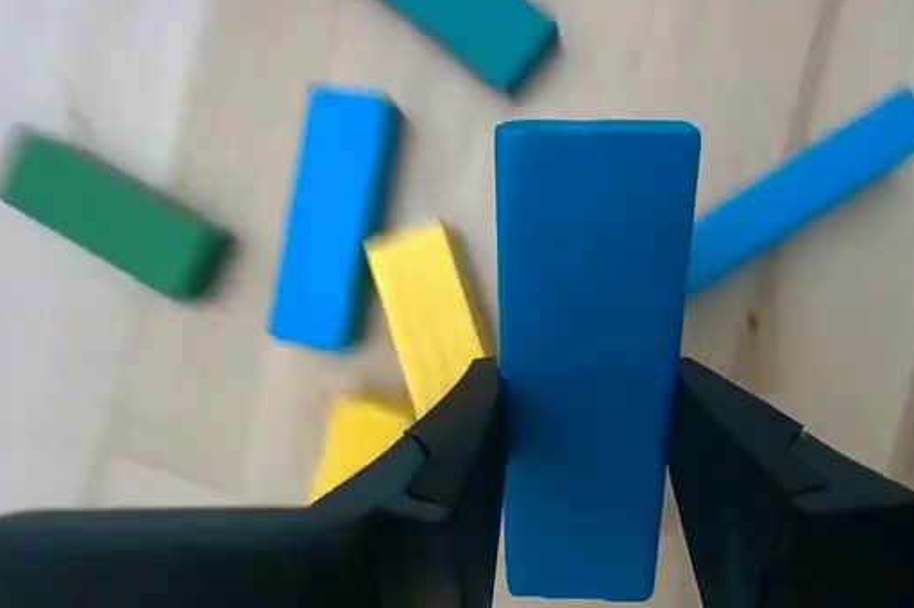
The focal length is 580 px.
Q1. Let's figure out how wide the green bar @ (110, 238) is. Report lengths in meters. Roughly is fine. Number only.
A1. 0.03

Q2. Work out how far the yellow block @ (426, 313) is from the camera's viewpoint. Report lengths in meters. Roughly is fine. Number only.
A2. 0.16

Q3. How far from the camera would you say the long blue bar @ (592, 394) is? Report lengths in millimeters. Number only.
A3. 94

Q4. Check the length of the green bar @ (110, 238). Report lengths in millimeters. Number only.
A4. 76

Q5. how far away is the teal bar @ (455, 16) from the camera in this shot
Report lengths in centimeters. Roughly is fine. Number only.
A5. 16

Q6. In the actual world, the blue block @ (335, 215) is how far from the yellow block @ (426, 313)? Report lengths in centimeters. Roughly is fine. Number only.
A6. 4

